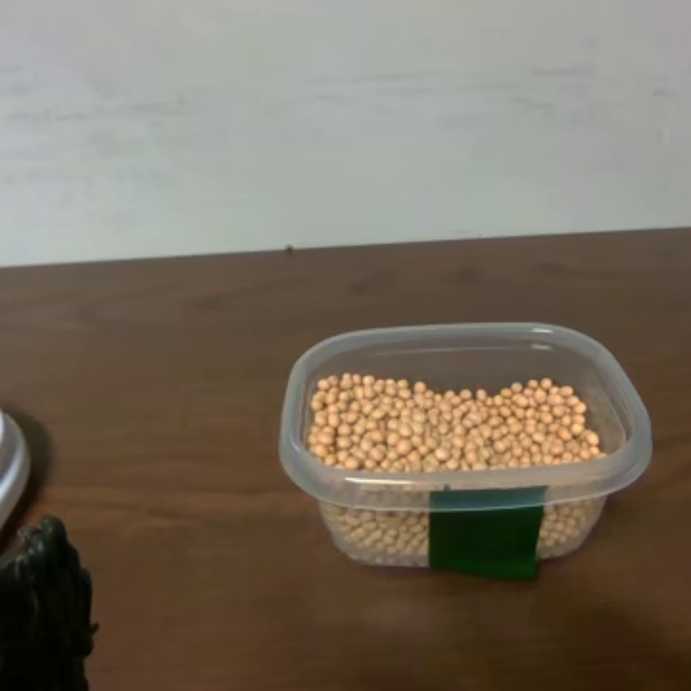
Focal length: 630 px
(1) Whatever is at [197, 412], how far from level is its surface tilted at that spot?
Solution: 0°.
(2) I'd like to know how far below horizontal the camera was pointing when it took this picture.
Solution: 32°.
